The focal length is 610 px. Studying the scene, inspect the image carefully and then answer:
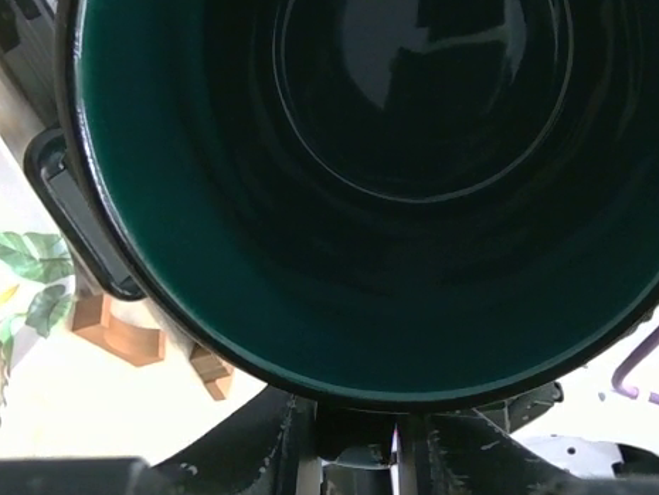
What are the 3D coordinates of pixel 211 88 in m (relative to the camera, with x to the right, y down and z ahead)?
(-0.023, -0.031, 0.122)

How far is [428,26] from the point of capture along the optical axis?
127 millimetres

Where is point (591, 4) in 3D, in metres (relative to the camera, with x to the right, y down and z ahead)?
(0.046, -0.042, 0.106)

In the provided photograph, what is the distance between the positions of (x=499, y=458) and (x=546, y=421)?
327mm

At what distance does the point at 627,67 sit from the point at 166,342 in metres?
0.492

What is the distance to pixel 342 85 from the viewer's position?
13.2 cm

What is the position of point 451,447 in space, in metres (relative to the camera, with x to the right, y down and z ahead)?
(0.017, 0.027, 0.081)

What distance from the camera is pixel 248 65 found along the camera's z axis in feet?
0.415

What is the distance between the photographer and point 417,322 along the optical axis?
112mm

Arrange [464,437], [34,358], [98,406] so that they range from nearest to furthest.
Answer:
[464,437]
[34,358]
[98,406]

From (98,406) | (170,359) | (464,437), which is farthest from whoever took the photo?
(170,359)

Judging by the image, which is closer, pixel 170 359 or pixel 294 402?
pixel 294 402

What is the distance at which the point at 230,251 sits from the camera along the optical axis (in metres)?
0.115

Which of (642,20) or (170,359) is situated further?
(170,359)

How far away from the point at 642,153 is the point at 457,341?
0.044 m

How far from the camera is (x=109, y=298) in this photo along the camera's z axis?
1.480 feet

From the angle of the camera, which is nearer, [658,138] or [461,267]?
[658,138]

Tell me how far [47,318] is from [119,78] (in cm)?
34.2

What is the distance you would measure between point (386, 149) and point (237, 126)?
0.032 metres

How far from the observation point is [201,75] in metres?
0.119

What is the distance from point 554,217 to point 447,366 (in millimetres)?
37

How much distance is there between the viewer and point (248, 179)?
0.417ft

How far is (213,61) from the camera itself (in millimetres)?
121
